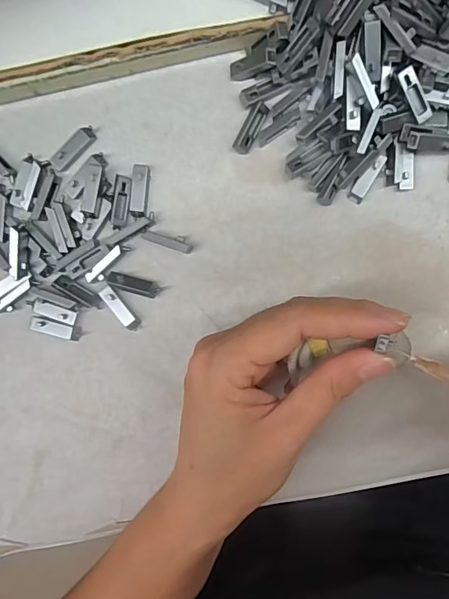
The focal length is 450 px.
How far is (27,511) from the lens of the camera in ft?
0.831

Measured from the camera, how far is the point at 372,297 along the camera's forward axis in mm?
221

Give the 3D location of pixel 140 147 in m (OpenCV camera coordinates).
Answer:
(-0.040, -0.075, 0.238)

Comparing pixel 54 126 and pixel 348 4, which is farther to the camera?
pixel 54 126

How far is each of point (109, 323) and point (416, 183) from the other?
0.171m

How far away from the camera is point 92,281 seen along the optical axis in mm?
239

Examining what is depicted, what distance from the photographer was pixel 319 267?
0.741ft

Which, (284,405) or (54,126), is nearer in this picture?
(284,405)

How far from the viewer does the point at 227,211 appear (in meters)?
0.232

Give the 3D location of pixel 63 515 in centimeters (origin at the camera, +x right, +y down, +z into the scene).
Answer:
(-8.6, 11.8, 24.9)

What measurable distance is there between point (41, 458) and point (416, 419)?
7.89 inches

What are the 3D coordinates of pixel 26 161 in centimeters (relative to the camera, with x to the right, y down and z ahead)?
(-9.5, -6.7, 24.2)

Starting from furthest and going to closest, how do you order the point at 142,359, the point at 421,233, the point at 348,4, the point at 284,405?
the point at 142,359 > the point at 421,233 > the point at 348,4 > the point at 284,405

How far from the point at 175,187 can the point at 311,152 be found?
0.070 meters

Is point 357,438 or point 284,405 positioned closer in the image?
point 284,405

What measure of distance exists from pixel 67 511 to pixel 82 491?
1.5cm

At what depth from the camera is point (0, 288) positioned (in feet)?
0.810

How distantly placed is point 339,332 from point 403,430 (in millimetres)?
94

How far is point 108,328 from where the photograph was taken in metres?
0.240

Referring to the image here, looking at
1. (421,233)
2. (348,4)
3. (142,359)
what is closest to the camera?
(348,4)

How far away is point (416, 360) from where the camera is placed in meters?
0.158

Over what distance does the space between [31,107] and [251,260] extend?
5.24 inches

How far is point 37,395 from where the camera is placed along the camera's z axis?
251 millimetres
